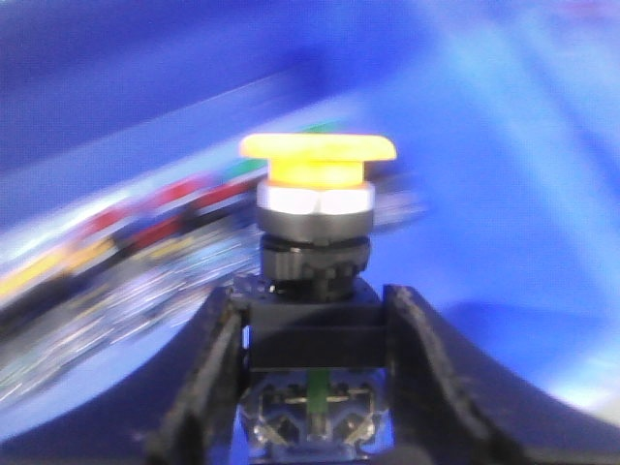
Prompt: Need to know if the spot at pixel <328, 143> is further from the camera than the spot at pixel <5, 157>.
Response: no

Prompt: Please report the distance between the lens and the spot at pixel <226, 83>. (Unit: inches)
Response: 16.2

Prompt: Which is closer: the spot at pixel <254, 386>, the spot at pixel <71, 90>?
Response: spot at pixel <254, 386>

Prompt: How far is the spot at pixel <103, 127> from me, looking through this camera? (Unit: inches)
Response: 15.1

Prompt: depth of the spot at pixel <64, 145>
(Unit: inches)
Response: 14.9

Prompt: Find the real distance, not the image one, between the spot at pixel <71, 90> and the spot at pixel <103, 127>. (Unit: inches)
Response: 2.1

